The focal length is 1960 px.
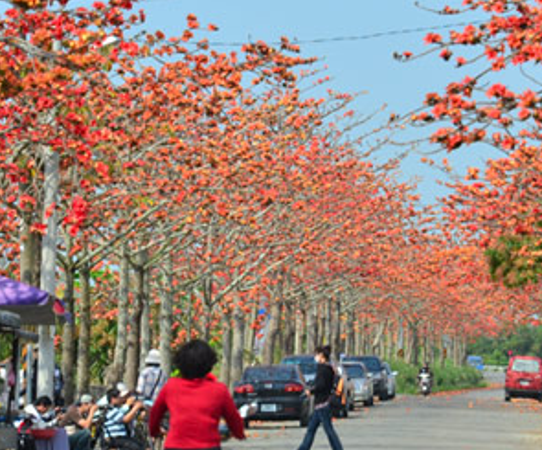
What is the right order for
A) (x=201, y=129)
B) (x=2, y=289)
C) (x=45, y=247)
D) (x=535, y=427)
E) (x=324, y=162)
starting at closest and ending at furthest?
(x=2, y=289) < (x=45, y=247) < (x=201, y=129) < (x=535, y=427) < (x=324, y=162)

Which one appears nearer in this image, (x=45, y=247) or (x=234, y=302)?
(x=45, y=247)

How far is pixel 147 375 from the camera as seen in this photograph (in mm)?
37000

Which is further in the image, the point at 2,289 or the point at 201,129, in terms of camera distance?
the point at 201,129

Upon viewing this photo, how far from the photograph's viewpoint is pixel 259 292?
219ft

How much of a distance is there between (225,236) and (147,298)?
17.0 ft

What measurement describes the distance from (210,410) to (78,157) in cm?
1566

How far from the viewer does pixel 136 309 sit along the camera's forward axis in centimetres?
5173

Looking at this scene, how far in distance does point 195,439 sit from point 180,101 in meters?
22.7

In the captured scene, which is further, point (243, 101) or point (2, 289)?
point (243, 101)

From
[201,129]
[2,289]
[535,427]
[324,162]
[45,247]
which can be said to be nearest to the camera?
[2,289]

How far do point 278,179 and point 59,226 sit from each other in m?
15.7

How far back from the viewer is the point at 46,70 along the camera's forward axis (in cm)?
1863

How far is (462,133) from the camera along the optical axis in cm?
1647

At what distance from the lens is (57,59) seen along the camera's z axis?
54.5 ft

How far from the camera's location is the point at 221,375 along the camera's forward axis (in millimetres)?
71429

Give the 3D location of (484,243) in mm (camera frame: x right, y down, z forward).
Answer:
(5917, 510, 54563)

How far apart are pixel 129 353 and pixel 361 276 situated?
3174 cm

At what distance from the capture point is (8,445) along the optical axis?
25.9 metres

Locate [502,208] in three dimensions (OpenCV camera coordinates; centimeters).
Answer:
(594, -42, 5047)

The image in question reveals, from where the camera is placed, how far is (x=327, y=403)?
2954cm

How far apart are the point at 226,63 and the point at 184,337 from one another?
109 feet

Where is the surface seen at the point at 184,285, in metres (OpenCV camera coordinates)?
(-2.55, 1.79, 57.78)
